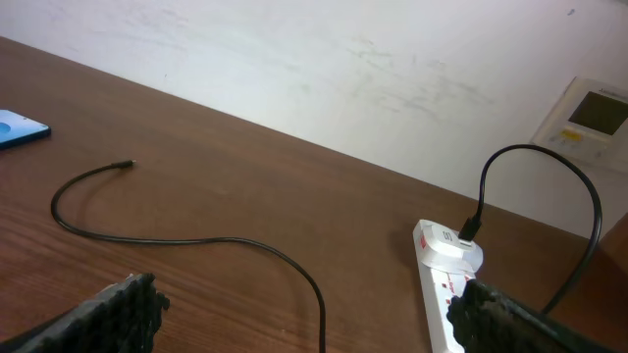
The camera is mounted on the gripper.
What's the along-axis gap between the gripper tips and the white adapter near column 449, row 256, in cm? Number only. 21.1
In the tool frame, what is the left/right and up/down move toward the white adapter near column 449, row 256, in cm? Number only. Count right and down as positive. [15.2, 15.6]
